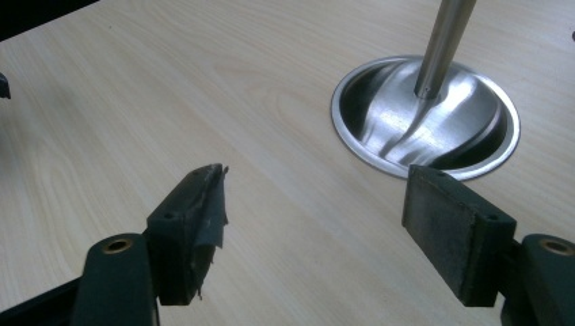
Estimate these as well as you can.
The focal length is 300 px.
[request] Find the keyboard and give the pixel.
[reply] I can't spot any keyboard.
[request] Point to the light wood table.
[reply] (168, 102)
